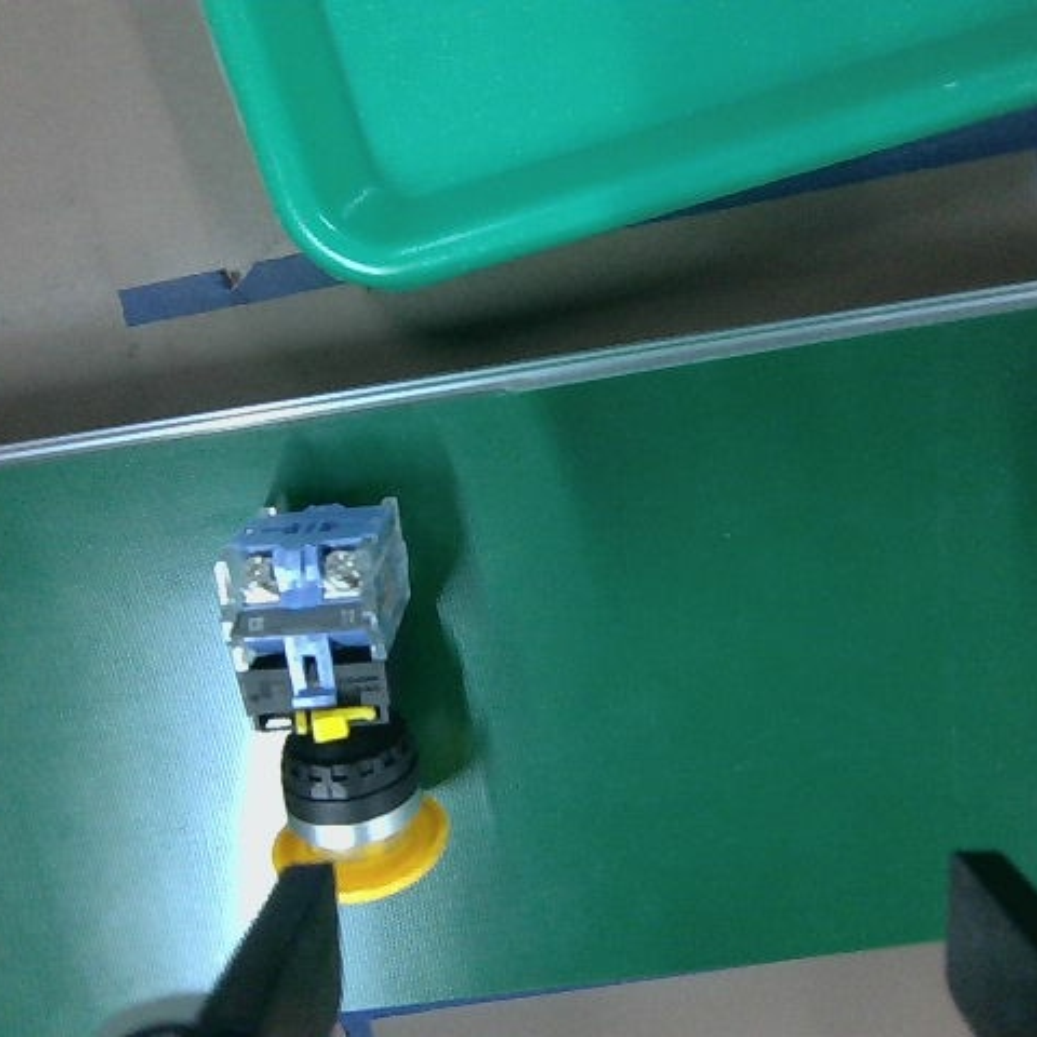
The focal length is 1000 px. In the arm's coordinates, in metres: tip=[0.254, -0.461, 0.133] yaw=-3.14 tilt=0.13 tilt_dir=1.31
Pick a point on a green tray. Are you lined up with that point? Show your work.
Green tray: at (435, 139)
Where the gripper would land: (624, 705)
Offset right in the picture ≈ -0.046 m
Offset up in the picture ≈ 0.128 m
Picture right, in the arm's axes = (cos(yaw), sin(yaw)) = (cos(-3.14), sin(-3.14)) = (-1.000, -0.002)
Picture up, in the arm's axes = (-sin(yaw), cos(yaw)) = (0.002, -1.000)
Move = offset right * picture right + offset up * picture up = -0.046 * (-1.000, -0.002) + 0.128 * (0.002, -1.000) = (0.046, -0.128) m
Target = tip + move = (0.254, -0.461) + (0.046, -0.128) = (0.300, -0.589) m
Distance to move = sqrt(0.046^2 + (-0.128)^2) = 0.136 m
Lined up (within 0.02 m)? 0.136 >= 0.02, so no
